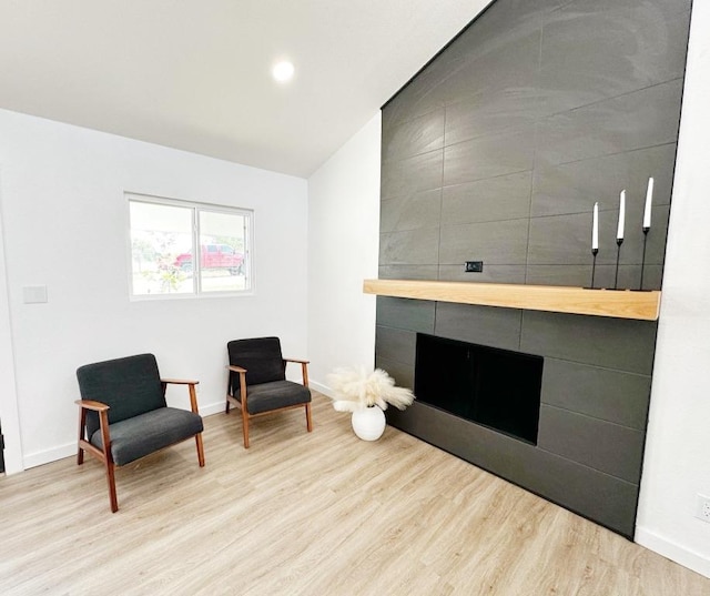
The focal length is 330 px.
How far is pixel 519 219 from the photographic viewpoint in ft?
7.61

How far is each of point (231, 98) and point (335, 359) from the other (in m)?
2.71

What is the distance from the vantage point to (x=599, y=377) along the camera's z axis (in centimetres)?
199

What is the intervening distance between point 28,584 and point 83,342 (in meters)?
1.60

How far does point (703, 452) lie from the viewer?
5.58 ft

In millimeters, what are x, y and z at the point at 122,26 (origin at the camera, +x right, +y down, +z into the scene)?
(-1338, -1565, 1923)

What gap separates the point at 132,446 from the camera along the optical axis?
6.82ft

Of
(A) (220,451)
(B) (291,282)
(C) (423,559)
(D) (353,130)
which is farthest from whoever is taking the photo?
(B) (291,282)

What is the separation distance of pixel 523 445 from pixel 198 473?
236cm

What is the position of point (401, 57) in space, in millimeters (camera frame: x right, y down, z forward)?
(362, -1895, 2629)

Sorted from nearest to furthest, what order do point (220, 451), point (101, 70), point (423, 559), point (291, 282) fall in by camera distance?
point (423, 559)
point (101, 70)
point (220, 451)
point (291, 282)

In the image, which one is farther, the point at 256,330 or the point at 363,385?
the point at 256,330

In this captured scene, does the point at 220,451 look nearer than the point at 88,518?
No

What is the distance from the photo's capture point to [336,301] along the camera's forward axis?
12.5 ft

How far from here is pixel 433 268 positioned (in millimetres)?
2852

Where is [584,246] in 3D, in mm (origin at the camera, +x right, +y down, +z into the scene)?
(1398, -311, 2037)

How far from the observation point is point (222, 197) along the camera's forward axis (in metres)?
3.37

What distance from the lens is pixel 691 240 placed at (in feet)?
5.49

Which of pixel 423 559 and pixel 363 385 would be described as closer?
pixel 423 559

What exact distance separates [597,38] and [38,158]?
376 cm

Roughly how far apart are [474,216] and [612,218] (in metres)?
0.87

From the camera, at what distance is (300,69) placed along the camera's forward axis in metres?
2.48

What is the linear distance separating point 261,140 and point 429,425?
9.94 ft
